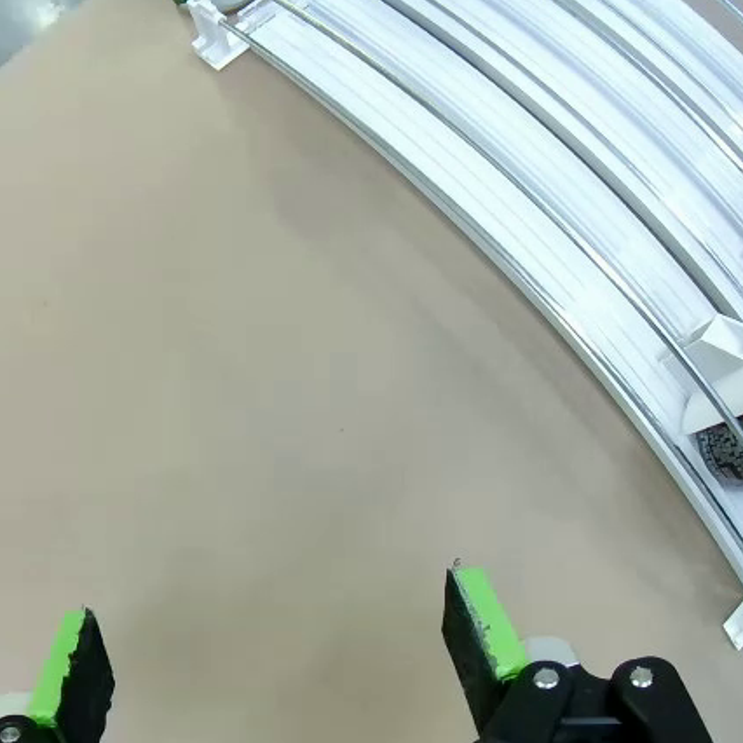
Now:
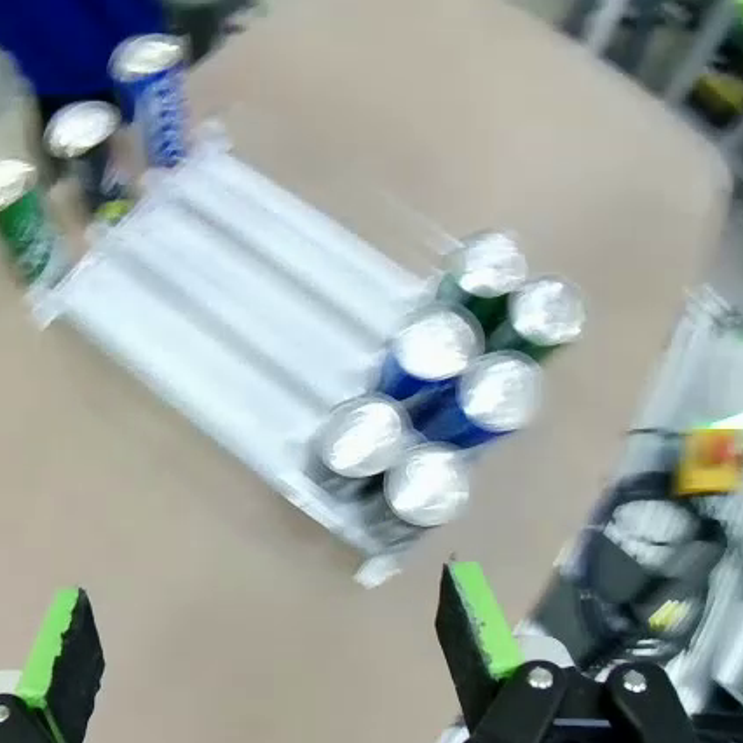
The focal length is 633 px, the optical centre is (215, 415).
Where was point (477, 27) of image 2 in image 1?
out of view
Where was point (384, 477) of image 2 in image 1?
out of view
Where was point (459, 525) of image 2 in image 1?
out of view
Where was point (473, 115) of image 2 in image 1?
out of view
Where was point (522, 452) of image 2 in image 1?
out of view
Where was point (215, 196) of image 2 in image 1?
out of view
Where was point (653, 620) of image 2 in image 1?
out of view
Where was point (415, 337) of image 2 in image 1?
out of view
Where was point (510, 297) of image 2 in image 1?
out of view
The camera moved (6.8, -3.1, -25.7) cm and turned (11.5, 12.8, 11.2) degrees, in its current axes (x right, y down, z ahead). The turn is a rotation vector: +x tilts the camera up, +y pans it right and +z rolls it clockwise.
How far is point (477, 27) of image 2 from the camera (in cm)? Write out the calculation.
In image 1: out of view, so can't triangulate
Depth ≈ 65.1 cm
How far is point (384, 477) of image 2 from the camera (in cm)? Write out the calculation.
In image 1: out of view, so can't triangulate
Depth ≈ 38.9 cm
